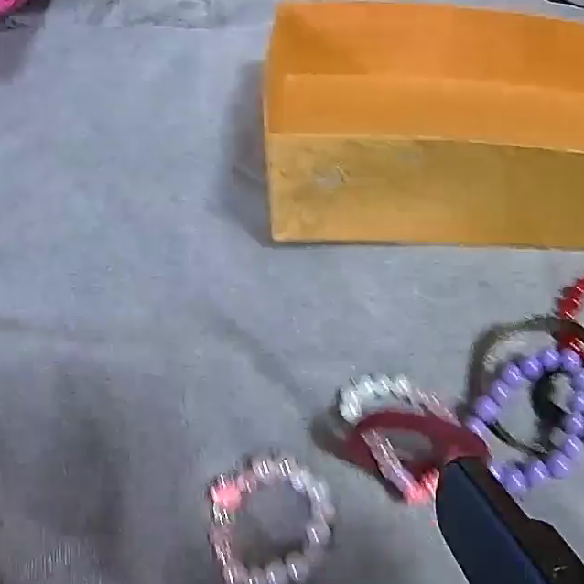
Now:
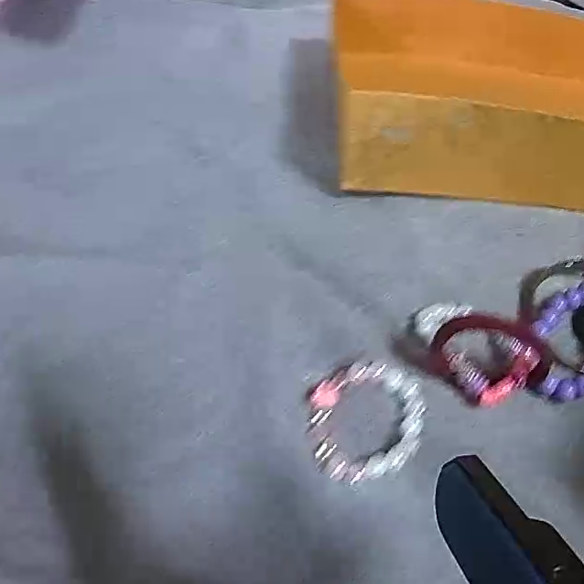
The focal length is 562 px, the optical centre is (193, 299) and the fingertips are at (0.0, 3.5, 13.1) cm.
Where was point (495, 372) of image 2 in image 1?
[426, 461]
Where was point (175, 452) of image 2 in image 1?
[74, 549]
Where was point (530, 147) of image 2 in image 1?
[489, 183]
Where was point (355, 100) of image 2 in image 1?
[279, 145]
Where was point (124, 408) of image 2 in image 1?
[28, 499]
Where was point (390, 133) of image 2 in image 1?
[322, 179]
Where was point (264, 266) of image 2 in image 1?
[182, 338]
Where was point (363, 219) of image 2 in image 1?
[296, 277]
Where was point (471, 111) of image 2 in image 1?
[414, 148]
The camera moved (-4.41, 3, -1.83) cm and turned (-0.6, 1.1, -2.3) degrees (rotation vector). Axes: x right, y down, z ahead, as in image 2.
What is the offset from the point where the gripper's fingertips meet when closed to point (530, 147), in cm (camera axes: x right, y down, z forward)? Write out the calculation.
In image 1: (489, 183)
Lens distortion: too large to triangulate
Depth by eye ≈ 24.9 cm
Right of the camera ≈ 17.7 cm
Down from the camera ≈ -8.0 cm
From the fingertips = (right, down, depth) − fingertips = (17.7, -8.0, 24.9) − (0.0, 3.5, 13.1) = (17.7, -11.5, 11.8) cm
Would closing now pinch that exact spot? no
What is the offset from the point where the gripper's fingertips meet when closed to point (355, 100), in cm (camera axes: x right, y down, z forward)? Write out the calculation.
In image 1: (279, 145)
Lens distortion: too large to triangulate
Depth by eye ≈ 25.6 cm
Right of the camera ≈ 8.0 cm
Down from the camera ≈ -9.8 cm
From the fingertips = (right, down, depth) − fingertips = (8.0, -9.8, 25.6) − (0.0, 3.5, 13.1) = (8.0, -13.3, 12.5) cm
Would closing now pinch that exact spot? no
